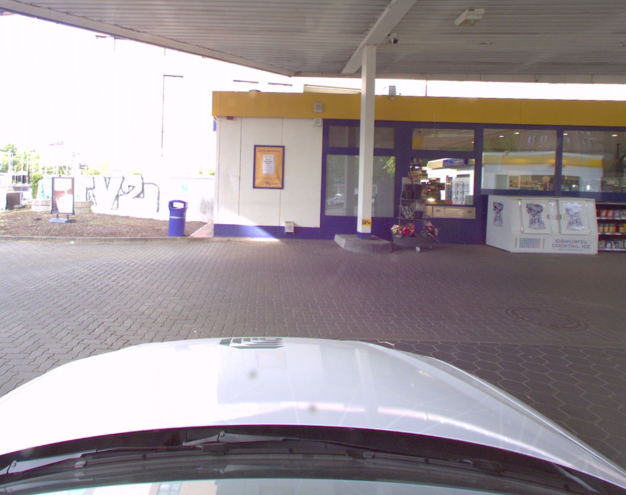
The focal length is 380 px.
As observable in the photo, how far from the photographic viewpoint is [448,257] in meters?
8.19

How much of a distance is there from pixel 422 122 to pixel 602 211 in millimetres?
4382

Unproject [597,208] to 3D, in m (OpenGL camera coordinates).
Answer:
(6.37, 0.97, -10.02)

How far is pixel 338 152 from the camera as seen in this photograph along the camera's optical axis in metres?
9.34

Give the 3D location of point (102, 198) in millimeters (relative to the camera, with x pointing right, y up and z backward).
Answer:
(-9992, 2211, -16586)

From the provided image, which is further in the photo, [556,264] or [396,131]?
[396,131]

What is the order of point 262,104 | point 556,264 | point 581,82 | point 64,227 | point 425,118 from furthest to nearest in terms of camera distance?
point 581,82, point 64,227, point 425,118, point 262,104, point 556,264

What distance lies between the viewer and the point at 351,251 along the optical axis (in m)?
8.34

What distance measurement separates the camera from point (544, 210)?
9.28 metres

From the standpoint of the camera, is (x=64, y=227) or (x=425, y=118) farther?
(x=64, y=227)

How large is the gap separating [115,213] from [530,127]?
15552mm

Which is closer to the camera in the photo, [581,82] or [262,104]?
[262,104]

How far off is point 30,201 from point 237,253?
20.0 metres

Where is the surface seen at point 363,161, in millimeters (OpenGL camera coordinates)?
(1067, 1875, -8549)

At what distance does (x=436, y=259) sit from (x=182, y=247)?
5274 mm

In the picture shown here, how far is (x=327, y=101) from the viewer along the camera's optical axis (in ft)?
29.6

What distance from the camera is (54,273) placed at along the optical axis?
5.96 meters

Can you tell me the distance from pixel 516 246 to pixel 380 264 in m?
3.68

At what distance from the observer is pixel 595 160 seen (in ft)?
49.8

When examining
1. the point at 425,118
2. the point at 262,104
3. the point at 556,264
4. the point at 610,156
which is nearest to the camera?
the point at 556,264

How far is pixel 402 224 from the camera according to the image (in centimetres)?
876

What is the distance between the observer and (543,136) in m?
11.7

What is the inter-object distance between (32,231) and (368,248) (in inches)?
357
